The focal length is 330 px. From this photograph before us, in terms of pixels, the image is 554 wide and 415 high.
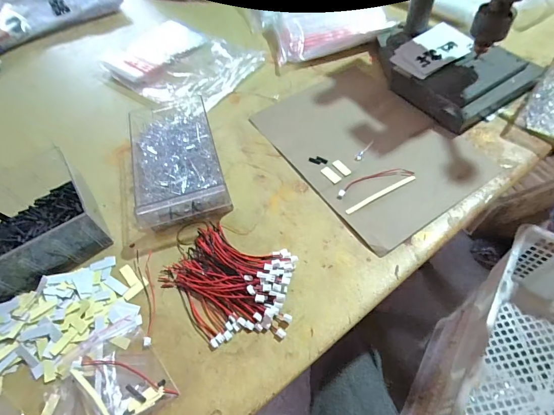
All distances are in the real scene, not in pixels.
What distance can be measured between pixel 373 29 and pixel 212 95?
0.290 metres

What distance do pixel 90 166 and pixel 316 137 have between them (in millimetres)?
313

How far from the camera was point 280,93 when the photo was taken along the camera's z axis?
0.527m

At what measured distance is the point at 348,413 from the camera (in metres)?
0.463

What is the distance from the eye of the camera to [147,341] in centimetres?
33.3

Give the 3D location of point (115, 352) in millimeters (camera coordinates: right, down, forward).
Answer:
(-159, 143, 330)

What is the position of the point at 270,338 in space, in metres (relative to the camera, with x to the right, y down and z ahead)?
(-0.006, 0.130, 0.330)

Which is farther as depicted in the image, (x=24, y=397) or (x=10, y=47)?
(x=10, y=47)

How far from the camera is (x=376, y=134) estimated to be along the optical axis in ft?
1.508

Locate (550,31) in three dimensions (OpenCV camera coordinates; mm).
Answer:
(472, -304, 578)

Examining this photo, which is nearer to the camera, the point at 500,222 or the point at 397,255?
the point at 397,255

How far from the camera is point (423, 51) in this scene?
49.1 centimetres

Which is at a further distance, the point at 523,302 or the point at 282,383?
the point at 523,302

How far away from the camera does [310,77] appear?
0.547 meters

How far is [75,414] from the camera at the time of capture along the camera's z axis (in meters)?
0.300

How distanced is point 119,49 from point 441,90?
55.0 centimetres

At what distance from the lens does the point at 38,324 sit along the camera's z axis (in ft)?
1.117

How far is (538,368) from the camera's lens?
64.9cm

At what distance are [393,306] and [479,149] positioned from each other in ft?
2.189

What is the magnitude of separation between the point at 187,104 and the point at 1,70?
416 millimetres

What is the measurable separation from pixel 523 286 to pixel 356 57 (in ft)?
2.042

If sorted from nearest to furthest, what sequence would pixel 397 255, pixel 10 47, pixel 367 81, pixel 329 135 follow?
1. pixel 397 255
2. pixel 329 135
3. pixel 367 81
4. pixel 10 47

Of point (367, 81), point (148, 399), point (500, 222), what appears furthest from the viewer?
point (500, 222)
